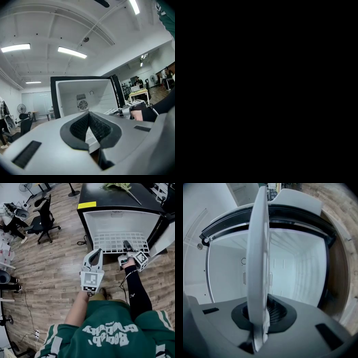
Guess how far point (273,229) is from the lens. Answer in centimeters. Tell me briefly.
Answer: Somewhere near 11.1 cm.
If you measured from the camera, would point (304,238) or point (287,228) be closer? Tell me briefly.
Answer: Point (287,228), I think.
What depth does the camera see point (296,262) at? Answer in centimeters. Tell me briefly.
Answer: 30.8 cm from the camera.
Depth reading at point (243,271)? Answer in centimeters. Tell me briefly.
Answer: Looks like 32.6 cm.
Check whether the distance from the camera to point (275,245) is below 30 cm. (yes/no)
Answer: Yes.
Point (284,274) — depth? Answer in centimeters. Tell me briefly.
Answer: The camera is 32.6 cm from point (284,274).
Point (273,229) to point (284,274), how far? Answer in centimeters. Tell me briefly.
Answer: Roughly 26.4 cm.
